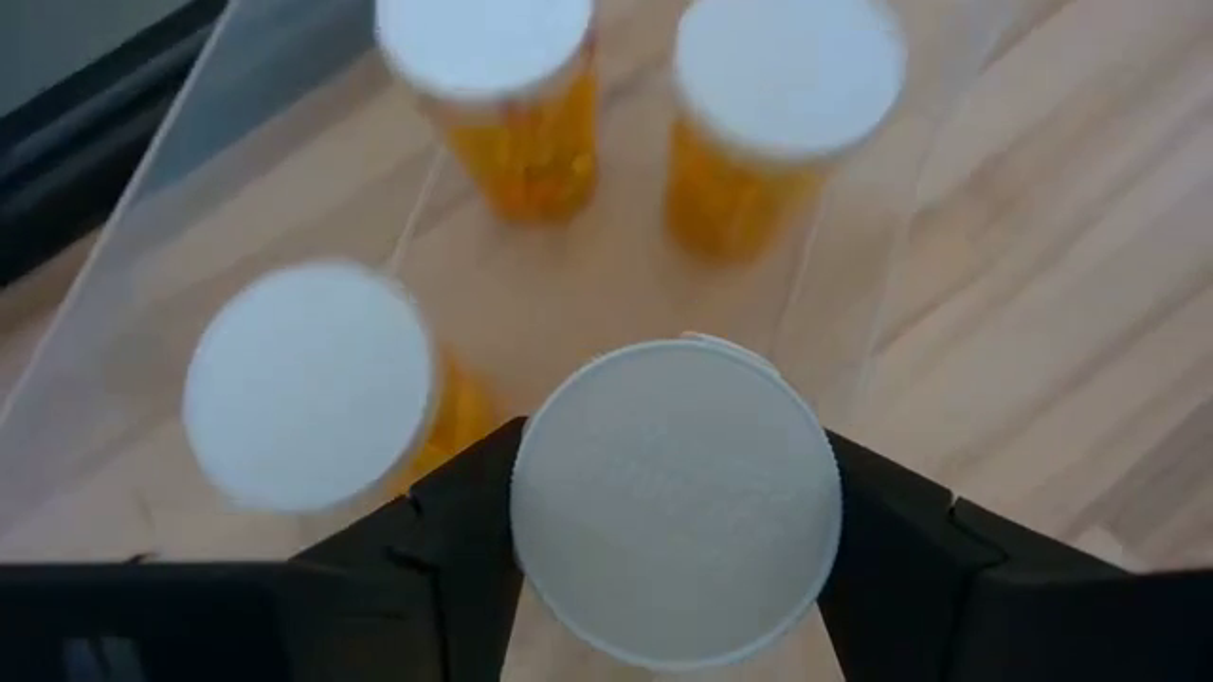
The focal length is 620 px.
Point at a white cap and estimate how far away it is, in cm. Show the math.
Position in the image: (675, 491)
Opposite edges: (515, 531), (838, 479)
Apparent span = sqrt((838 - 515)**2 + (531 - 479)**2) = 327 px
Actual span ~ 4.4 cm
Distance from the camera = focal length * actual span / apparent span = 620 * 4.4 / 327 = 8.3 cm
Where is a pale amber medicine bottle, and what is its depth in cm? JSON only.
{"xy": [489, 57], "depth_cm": 12.1}
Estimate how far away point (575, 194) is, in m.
0.179
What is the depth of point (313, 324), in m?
0.110
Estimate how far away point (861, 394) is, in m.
0.176
